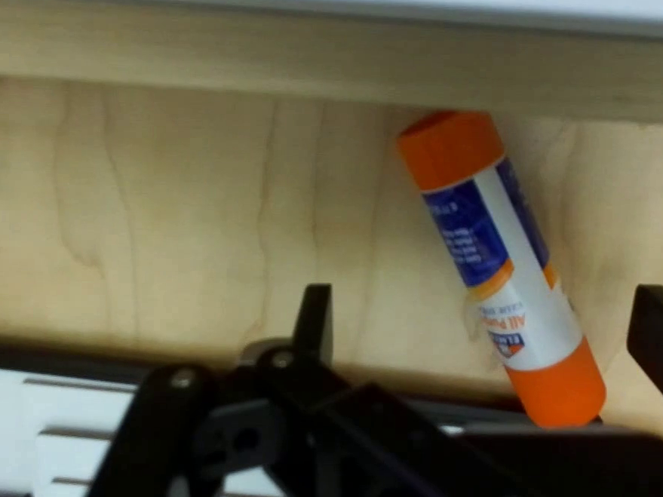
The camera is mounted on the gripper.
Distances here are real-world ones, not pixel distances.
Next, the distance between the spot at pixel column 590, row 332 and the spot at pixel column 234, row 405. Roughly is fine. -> 13 cm
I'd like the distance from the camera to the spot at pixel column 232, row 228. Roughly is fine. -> 18 cm
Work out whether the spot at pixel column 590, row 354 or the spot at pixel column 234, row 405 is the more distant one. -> the spot at pixel column 590, row 354
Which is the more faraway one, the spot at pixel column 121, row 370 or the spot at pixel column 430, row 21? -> the spot at pixel column 121, row 370
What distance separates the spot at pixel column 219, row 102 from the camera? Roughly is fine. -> 17 cm
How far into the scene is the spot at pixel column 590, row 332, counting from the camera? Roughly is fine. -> 18 cm
